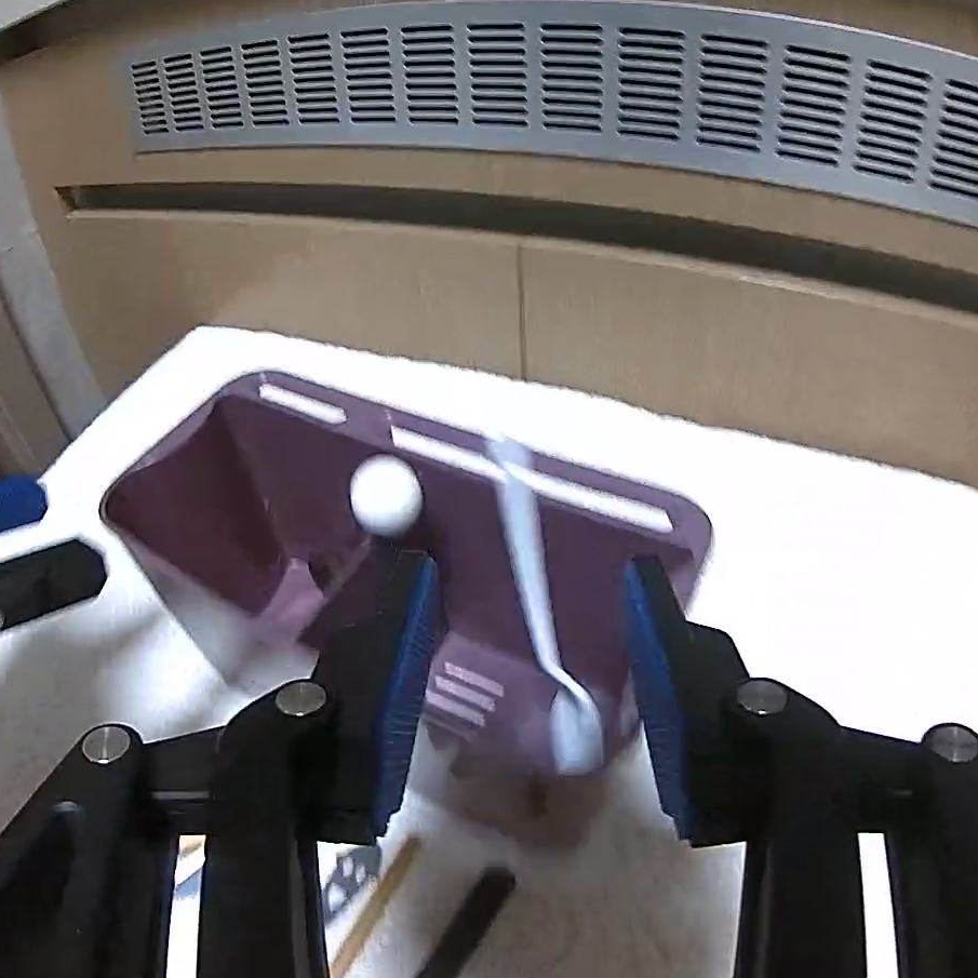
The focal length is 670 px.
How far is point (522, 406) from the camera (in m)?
0.393
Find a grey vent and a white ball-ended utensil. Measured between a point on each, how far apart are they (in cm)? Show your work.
Grey vent: at (608, 108), depth ≈ 29.0 cm
White ball-ended utensil: at (384, 494), depth ≈ 18.3 cm
Offset across the image ≈ 18.0 cm
Depth offset = 29.0 - 18.3 = 10.7 cm
Distance = √(offset across the image² + depth offset²) = √(18.0² + 10.7²) = 20.9 cm
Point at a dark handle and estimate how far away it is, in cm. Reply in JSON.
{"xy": [446, 962], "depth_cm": 16.2}
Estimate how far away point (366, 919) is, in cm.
17.4
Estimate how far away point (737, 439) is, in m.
0.363
